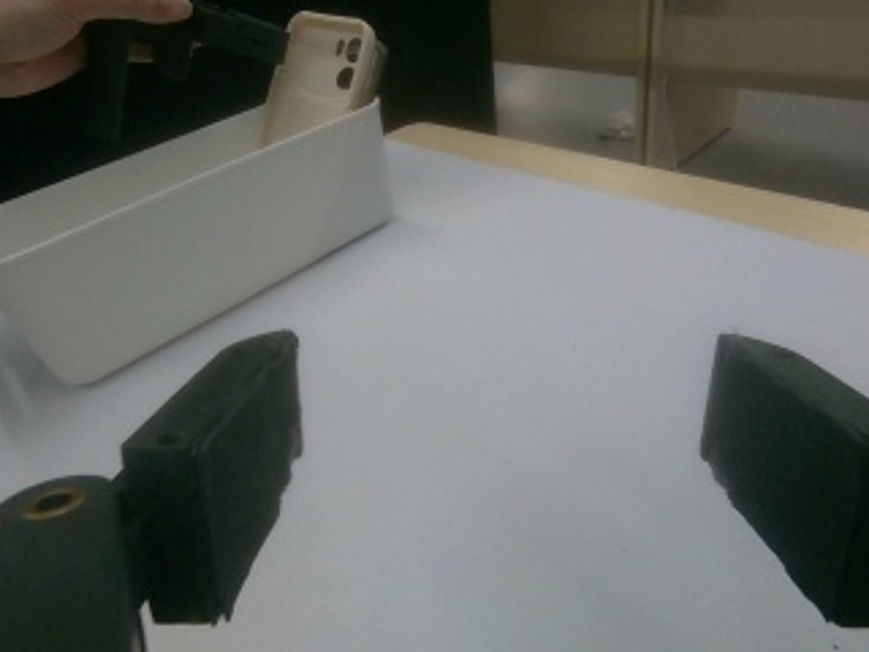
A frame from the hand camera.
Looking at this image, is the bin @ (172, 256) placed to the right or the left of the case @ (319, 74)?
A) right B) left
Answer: B)
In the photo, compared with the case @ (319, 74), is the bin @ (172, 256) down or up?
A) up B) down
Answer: B)
